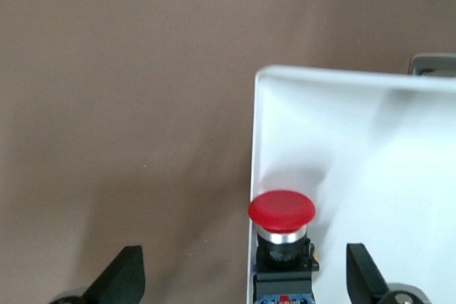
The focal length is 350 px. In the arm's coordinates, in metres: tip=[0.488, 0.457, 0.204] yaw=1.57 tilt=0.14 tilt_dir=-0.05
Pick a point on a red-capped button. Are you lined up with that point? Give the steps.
Red-capped button: at (281, 212)
Spot straight below the gripper: (249, 208)
Error right in the picture ≈ 0.019 m
Error up in the picture ≈ 0.000 m
Picture right, in the arm's axes = (cos(yaw), sin(yaw)) = (cos(1.57), sin(1.57)) = (0.001, 1.000)
Picture up, in the arm's axes = (-sin(yaw), cos(yaw)) = (-1.000, 0.001)
Move = error right · picture right + error up · picture up = 0.019 · (0.001, 1.000) + 0.000 · (-1.000, 0.001) = (0.000, 0.019) m
New position = tip + move = (0.488, 0.457) + (0.000, 0.019) = (0.488, 0.476) m
Distance to move = √(0.000² + 0.019²) = 0.019 m
Lined up (within 0.02 m)? 0.019 < 0.02, so yes
